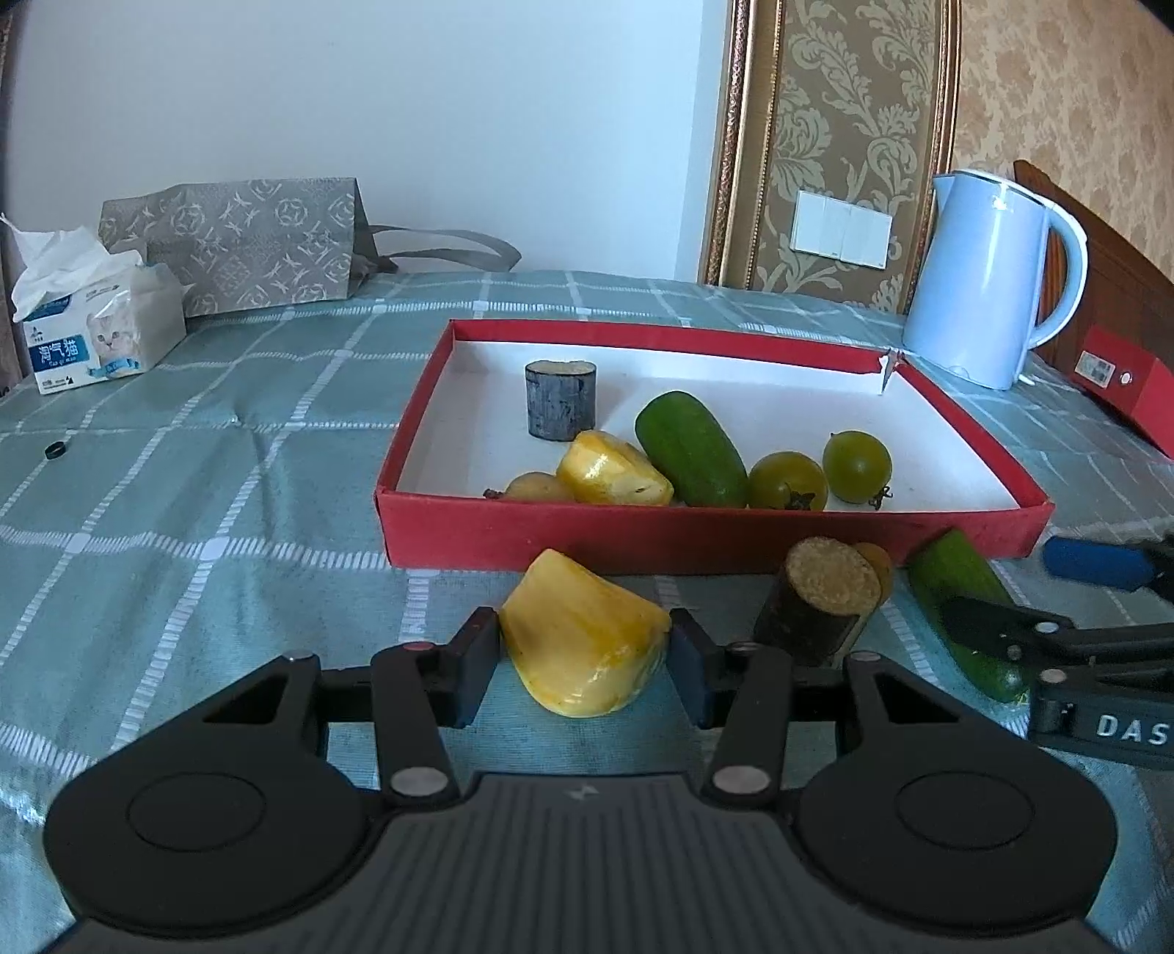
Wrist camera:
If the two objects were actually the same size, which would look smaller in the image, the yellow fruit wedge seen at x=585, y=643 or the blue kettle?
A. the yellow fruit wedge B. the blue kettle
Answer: B. the blue kettle
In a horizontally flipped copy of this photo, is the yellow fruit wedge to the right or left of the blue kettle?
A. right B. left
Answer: A. right
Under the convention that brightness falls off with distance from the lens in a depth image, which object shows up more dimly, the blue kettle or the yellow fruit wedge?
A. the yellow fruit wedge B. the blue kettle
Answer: B. the blue kettle
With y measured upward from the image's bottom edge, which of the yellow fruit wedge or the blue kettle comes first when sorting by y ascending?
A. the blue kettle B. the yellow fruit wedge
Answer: B. the yellow fruit wedge
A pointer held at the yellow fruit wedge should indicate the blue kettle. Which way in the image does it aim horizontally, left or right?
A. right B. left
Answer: A. right
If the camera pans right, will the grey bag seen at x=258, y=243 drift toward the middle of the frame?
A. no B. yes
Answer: A. no
